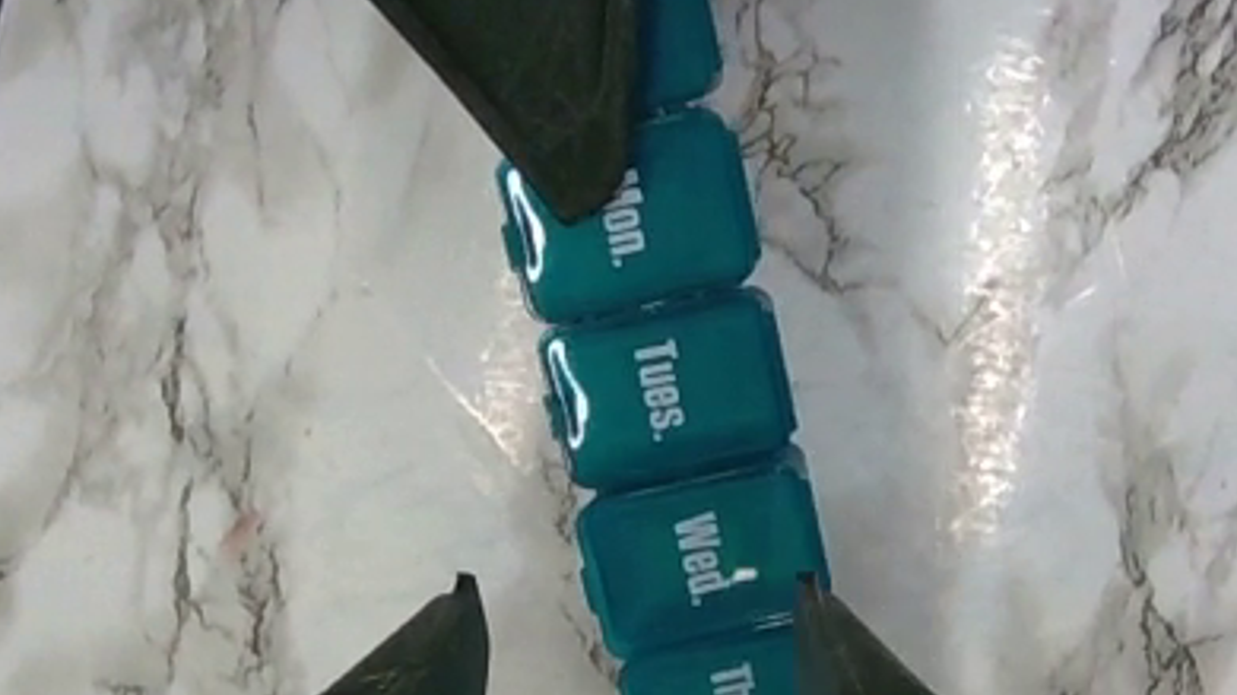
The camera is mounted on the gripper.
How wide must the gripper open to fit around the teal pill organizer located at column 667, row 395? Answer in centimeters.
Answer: That'd be about 2.6 centimeters.
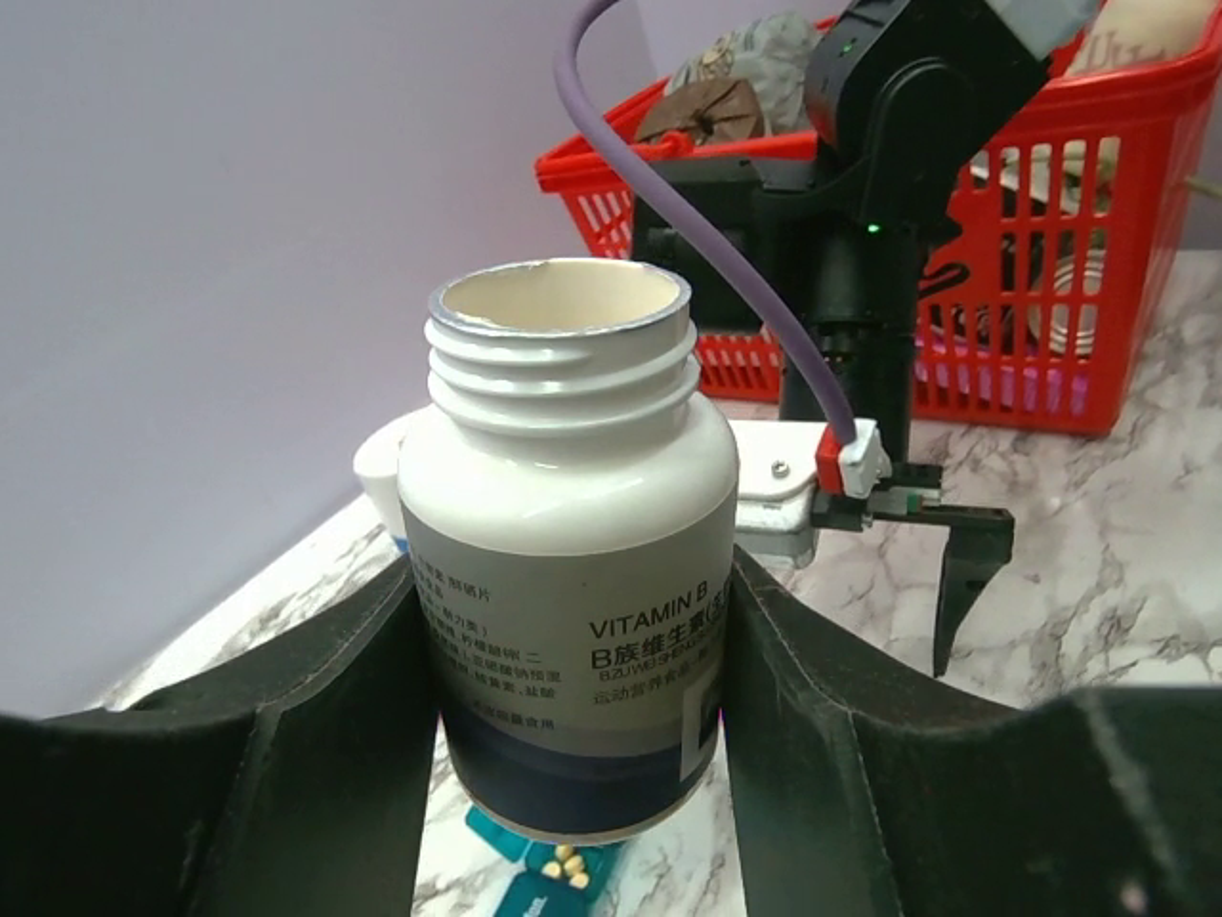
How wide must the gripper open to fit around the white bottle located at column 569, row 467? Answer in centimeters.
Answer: That'd be about 4.5 centimeters.
